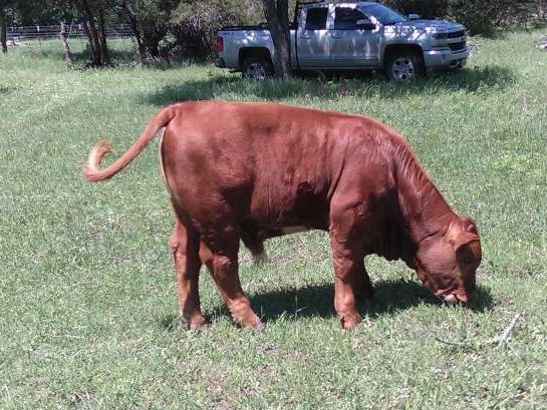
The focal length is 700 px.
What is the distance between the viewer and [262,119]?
513 centimetres

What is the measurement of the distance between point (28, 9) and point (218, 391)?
105ft

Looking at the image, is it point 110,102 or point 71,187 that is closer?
point 71,187

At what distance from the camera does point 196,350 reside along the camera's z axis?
5.22m

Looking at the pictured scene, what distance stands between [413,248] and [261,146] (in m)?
1.45

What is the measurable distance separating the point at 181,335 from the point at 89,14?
24.9m

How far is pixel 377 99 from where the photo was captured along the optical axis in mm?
13203

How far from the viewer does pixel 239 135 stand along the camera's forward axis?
198 inches

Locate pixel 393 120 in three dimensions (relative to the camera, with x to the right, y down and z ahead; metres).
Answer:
(1.99, -1.39, 11.46)

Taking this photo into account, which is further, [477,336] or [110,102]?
[110,102]

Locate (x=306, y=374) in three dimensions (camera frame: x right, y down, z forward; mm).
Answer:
(224, 1139, 4738)

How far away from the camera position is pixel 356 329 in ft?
17.3

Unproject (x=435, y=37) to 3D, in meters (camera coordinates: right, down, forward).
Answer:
(3.67, -3.81, 15.70)

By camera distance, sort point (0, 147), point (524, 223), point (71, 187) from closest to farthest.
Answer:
point (524, 223) → point (71, 187) → point (0, 147)

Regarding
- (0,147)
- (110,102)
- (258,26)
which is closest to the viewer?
(0,147)

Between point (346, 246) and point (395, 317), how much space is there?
774 mm

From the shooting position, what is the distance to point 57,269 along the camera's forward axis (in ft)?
23.1

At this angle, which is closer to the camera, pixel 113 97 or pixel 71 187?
pixel 71 187

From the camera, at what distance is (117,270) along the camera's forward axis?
271 inches

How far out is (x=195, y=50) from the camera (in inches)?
1094

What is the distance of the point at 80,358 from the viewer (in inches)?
206

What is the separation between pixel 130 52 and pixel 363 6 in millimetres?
17464

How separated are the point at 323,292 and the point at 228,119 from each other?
1.91 metres
